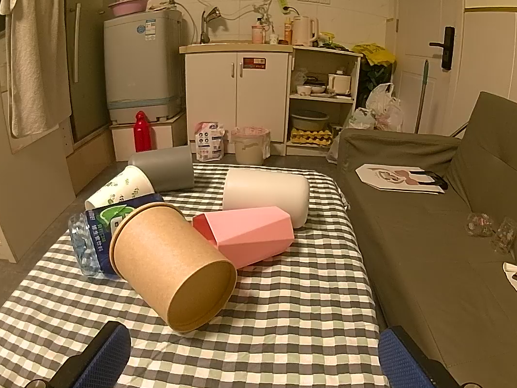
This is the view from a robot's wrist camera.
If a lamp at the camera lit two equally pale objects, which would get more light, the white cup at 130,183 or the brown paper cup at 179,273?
The brown paper cup.
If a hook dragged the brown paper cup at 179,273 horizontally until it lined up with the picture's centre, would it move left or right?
Right.
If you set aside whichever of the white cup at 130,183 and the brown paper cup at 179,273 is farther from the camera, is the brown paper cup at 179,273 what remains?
Yes.
